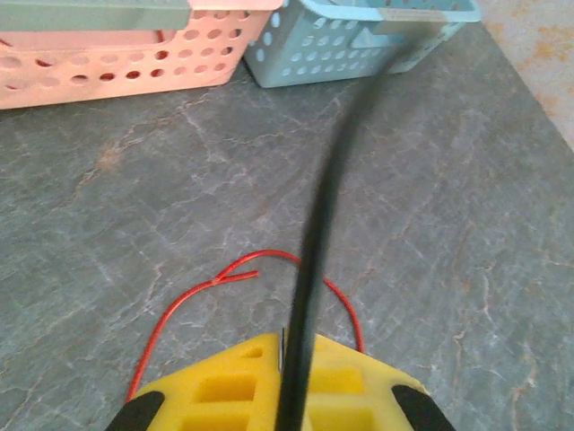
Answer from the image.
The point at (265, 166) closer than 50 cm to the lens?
yes
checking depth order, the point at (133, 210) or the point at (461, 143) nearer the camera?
The point at (133, 210), by the look of it.
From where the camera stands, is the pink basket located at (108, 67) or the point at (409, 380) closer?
That would be the point at (409, 380).
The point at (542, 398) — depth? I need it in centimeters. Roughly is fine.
The point at (542, 398) sits about 29 cm away.
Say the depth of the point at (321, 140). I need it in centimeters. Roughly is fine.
29 cm or so.
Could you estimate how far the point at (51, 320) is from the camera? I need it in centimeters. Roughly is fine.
Roughly 17 cm from the viewpoint.
